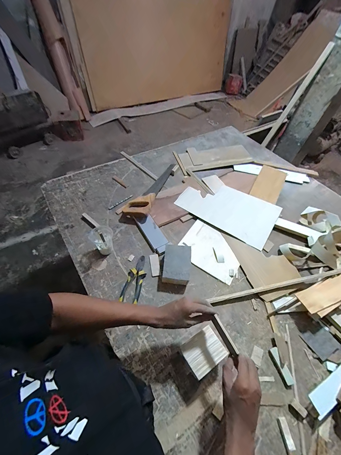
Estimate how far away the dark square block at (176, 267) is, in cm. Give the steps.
Opposite edges: (176, 245), (176, 284)
Real span ≈ 13.2 cm
Apparent span = 284 - 245 = 39 px
Focal length ≈ 200 px
Depth = focal length · real span / apparent span = 200 · 13.2 / 39 = 67.7 cm
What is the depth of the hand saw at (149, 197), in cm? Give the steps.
Opposite edges: (122, 215), (177, 166)
Real span ≈ 32.9 cm
Apparent span = √((177 - 122)² + (215 - 166)²) = 74 px
Depth = focal length · real span / apparent span = 200 · 32.9 / 74 = 88.9 cm
